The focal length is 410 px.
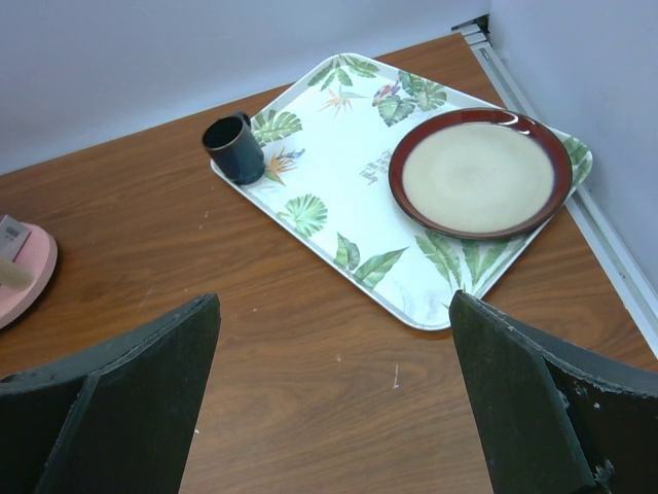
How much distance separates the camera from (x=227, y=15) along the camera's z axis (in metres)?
0.628

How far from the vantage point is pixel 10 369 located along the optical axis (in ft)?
1.679

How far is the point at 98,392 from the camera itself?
7.7 cm

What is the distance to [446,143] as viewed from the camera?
0.512m

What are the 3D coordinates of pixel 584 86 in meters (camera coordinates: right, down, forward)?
(0.286, -0.192, 0.462)

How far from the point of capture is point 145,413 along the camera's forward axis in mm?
95

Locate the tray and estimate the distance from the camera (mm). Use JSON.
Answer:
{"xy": [339, 197], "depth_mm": 521}

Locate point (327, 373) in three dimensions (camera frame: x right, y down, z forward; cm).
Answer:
(-1.0, 12.2, 41.2)

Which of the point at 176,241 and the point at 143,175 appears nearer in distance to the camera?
the point at 176,241

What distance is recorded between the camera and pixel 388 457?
1.177 feet

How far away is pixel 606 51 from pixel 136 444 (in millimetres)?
518

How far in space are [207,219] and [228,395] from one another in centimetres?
25.3

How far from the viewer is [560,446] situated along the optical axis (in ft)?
0.247

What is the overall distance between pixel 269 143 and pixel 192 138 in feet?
0.516

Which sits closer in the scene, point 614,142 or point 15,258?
point 614,142

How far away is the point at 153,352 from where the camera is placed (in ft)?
0.325

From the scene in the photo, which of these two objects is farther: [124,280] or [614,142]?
[124,280]

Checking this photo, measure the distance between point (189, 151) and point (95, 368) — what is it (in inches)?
25.14
